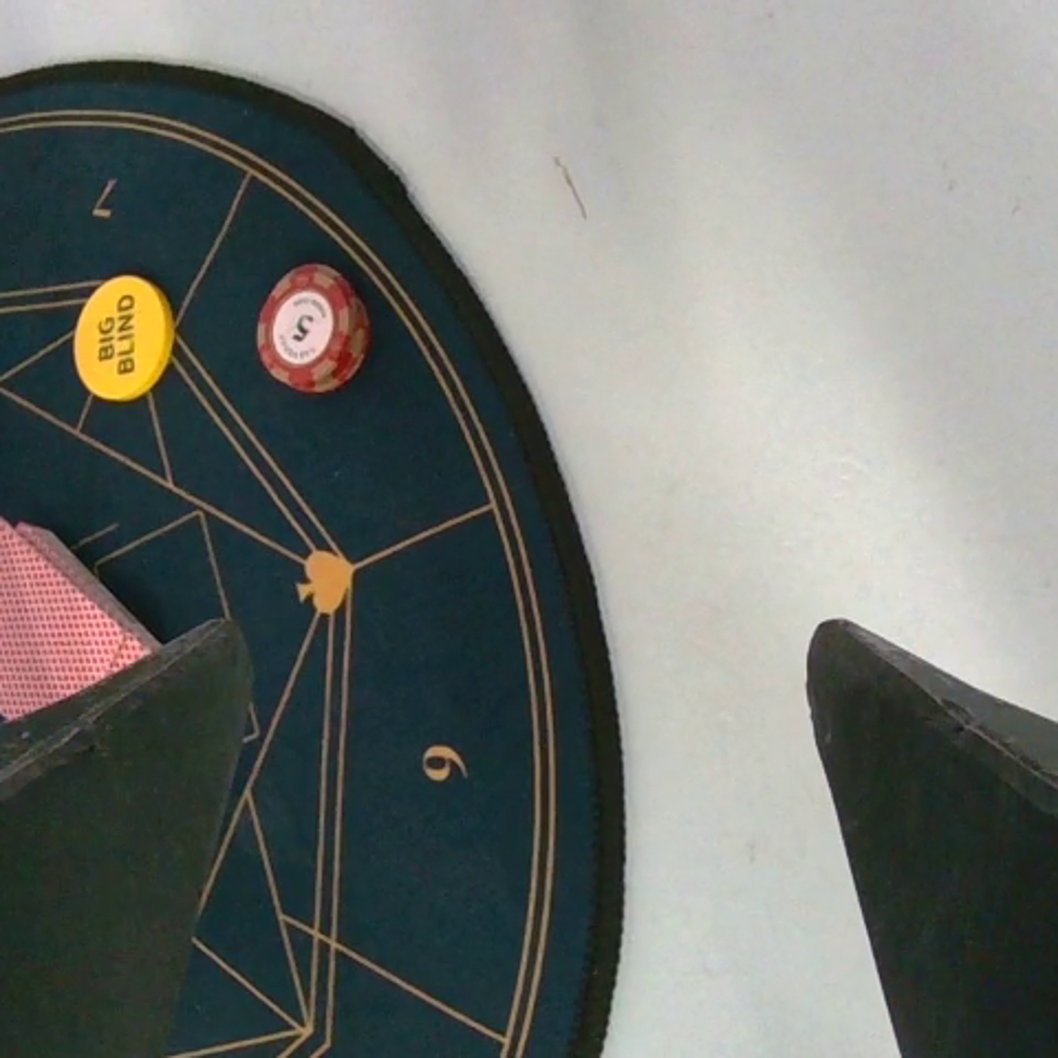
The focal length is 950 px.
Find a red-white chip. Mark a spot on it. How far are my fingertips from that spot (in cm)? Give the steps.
Where the fingertips would meet: pixel (523, 644), depth ≈ 14.9 cm
Red-white chip: pixel (316, 329), depth ≈ 33.0 cm
Ahead = object depth − fingertip depth = 33.0 − 14.9 = 18.1 cm
Right of the fingertips ≈ -7.3 cm
Down from the fingertips ≈ -8.8 cm
Total distance = √(ahead² + right² + down²) = √(18.1² + (-7.3)² + (-8.8)²) = 21.4 cm
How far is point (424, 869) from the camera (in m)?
0.31
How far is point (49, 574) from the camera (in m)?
0.37
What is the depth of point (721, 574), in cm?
28.4
